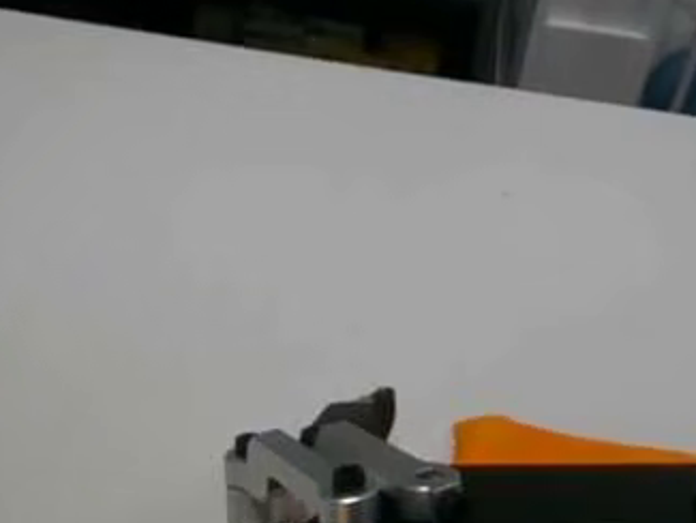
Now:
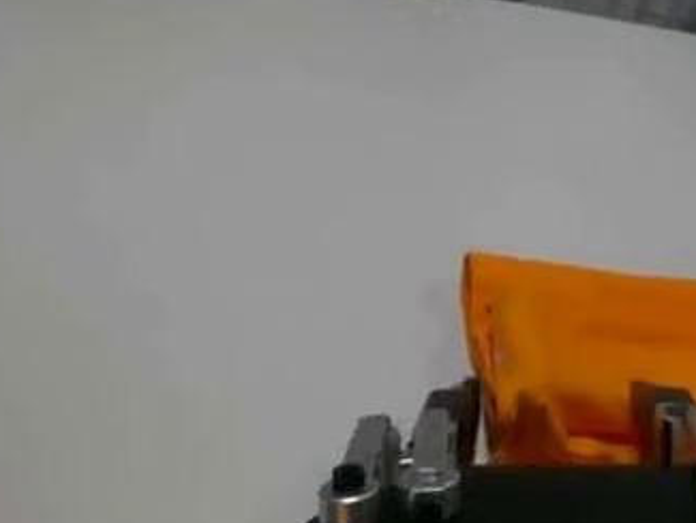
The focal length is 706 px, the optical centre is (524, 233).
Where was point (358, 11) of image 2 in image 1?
[318, 145]
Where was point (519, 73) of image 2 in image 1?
[556, 268]
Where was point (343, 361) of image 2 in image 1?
out of view
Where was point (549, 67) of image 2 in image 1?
[598, 243]
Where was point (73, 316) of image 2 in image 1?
out of view
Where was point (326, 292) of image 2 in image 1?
out of view
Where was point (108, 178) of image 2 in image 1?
out of view
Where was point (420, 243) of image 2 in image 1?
out of view
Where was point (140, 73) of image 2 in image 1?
out of view
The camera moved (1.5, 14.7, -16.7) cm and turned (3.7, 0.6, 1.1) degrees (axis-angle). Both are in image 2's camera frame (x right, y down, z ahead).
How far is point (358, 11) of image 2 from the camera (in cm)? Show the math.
Match in image 1: (318, 145)
Lens distortion: small
With the camera's turn undone = (318, 145) rotated by (-3.7, -0.6, -1.1) degrees = (310, 195)
Parallax in y = 195 - 11 = 184 px
Pixels from centre = 195 - 233 = -38 px
Depth = (focal length * move down - pixels from centre * move ahead) / parallax = (706 * 14.7 - (-38) * (-16.7)) / 184 = (10378.2 - 634.6) / 184 = 9743.6 / 184 = 53.0 cm
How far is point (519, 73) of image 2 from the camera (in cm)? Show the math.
Match in image 1: (556, 268)
Lens distortion: small
With the camera's turn undone = (556, 268) rotated by (-3.7, -0.6, -1.1) degrees = (550, 313)
Parallax in y = 313 - 73 = 240 px
Pixels from centre = 313 - 233 = 80 px
Depth = (focal length * move down - pixels from centre * move ahead) / parallax = (706 * 14.7 - 80 * (-16.7)) / 240 = (10378.2 - (-1336)) / 240 = 11714.2 / 240 = 48.8 cm
